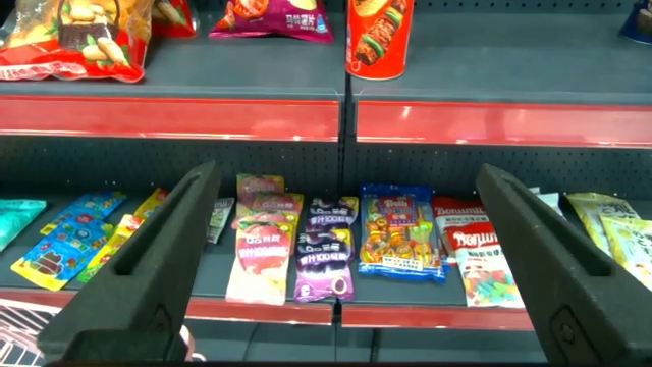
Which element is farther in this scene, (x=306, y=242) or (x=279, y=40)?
(x=306, y=242)

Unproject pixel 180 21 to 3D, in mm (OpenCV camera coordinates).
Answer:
(-204, -235, 458)

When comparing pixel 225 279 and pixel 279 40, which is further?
pixel 225 279

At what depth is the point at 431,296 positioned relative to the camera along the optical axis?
0.612 meters

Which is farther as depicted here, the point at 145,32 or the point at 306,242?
the point at 306,242

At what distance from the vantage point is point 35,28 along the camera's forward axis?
35.9 centimetres

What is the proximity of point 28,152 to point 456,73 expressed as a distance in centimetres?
91.5

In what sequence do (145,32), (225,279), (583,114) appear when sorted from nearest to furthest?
(583,114), (145,32), (225,279)

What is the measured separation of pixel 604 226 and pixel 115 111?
0.908 m

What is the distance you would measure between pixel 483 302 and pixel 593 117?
0.396 m

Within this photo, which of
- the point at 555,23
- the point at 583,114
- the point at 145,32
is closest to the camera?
the point at 583,114

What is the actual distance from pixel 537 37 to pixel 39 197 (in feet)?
3.510

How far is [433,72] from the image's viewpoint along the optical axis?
0.351 metres

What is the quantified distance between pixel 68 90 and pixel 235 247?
398 mm

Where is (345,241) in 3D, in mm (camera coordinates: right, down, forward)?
(39, 105, 685)

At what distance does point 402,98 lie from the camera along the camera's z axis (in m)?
0.310

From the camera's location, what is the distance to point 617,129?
0.314 metres

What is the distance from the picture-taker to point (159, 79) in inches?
13.92

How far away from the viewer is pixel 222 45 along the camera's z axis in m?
0.437

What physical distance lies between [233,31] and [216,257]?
433mm

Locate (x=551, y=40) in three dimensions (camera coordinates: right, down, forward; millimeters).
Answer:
(297, -199, 436)

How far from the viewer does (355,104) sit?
321 mm

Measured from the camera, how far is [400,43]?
332 mm
